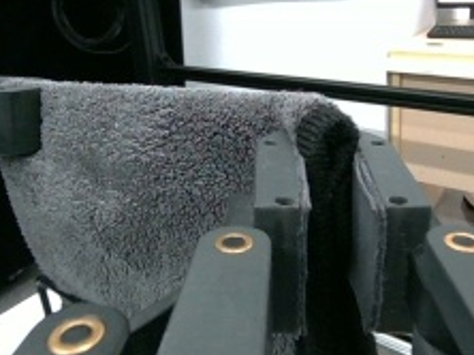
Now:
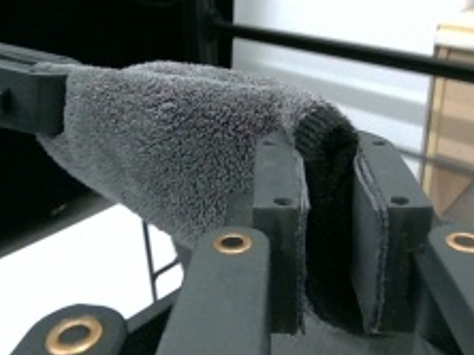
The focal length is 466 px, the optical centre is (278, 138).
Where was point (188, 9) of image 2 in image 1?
[138, 55]
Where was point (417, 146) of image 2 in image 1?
hidden
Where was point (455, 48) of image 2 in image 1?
[408, 73]
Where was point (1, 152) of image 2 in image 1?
out of view
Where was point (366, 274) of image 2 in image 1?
on the gripper
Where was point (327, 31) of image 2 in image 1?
[281, 65]
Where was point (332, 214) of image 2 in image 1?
on the gripper
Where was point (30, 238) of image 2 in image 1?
out of view
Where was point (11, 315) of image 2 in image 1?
out of view
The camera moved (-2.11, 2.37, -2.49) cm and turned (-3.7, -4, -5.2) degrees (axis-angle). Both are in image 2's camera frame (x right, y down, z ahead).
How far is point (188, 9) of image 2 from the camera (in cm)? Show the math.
Match in image 1: (138, 55)
Lens distortion: small
With the camera's turn undone = (138, 55) rotated by (3.7, 4, 5.2) degrees = (180, 14)
Disparity in x = 180 - 188 = -8 px, too small to triangulate
Depth ≈ 155.4 cm
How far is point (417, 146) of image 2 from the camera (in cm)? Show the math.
Match in image 1: hidden, so can't triangulate
Depth ≈ 152.9 cm
